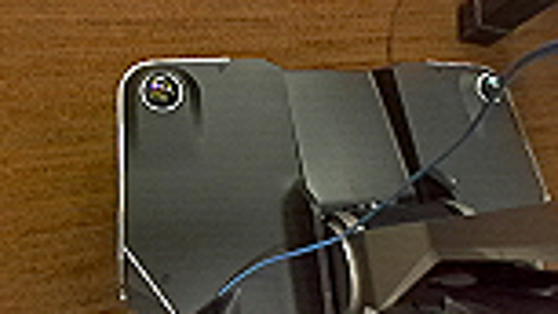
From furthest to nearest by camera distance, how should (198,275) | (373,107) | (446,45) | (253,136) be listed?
(446,45), (373,107), (253,136), (198,275)

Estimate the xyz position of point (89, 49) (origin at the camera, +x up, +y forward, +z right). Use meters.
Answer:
(0.222, 0.694, -0.391)

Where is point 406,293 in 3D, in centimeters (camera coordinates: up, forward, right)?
(-12.7, 30.2, 11.9)

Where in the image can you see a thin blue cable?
[406, 184]

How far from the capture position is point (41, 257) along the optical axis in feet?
1.978

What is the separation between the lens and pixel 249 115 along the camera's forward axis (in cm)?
46.1

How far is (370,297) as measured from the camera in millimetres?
320

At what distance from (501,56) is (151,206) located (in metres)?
1.049

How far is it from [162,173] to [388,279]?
28.4 centimetres

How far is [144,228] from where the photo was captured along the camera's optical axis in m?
0.388

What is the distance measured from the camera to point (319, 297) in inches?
15.12

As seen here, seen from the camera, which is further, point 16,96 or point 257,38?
point 257,38

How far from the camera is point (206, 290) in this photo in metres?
0.376

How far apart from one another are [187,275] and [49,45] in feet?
1.930

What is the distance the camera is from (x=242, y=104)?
18.28 inches

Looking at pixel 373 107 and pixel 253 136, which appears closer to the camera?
pixel 253 136

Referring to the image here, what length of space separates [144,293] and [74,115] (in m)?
0.454

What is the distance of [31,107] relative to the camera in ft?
2.121
